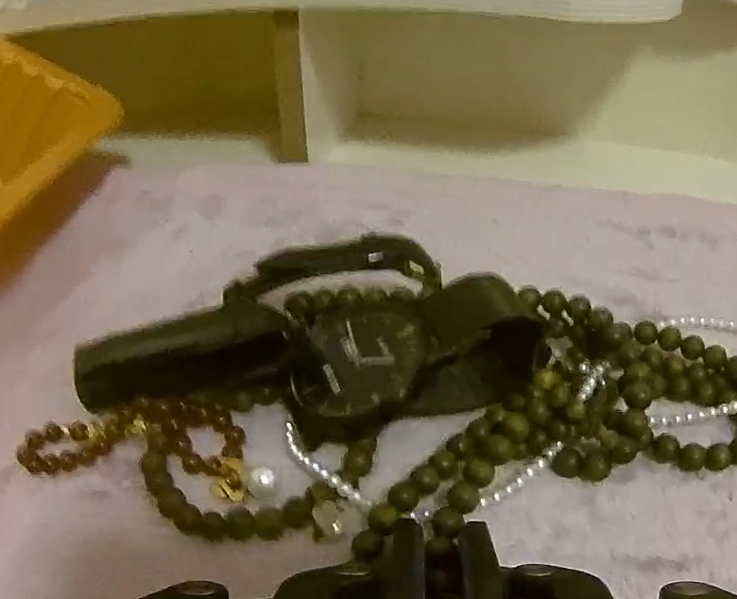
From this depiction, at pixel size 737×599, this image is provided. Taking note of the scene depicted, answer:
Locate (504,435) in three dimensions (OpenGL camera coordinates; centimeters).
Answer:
(3.7, -3.7, -18.7)

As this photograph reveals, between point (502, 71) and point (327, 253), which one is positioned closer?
point (327, 253)

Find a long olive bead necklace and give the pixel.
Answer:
[640, 416]

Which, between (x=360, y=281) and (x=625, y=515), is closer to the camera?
(x=625, y=515)

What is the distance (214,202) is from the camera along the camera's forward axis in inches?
12.32

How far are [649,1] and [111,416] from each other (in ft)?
0.864

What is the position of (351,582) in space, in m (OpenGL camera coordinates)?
(-0.003, -0.038, -0.090)

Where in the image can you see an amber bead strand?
(111, 429)

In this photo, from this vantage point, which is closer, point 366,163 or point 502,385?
point 502,385

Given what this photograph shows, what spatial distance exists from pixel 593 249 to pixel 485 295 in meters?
0.095

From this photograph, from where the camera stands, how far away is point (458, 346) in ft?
0.624

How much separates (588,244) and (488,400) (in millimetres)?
111

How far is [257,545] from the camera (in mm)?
170

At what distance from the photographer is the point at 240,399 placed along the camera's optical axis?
0.208 metres

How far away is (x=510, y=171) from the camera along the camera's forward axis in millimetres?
346

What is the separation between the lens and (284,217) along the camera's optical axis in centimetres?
29.9

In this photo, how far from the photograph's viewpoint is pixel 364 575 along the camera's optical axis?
9.3cm

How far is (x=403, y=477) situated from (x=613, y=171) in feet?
0.762

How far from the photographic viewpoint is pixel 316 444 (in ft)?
0.641

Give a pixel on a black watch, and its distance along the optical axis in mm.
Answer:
[359,367], 194 mm
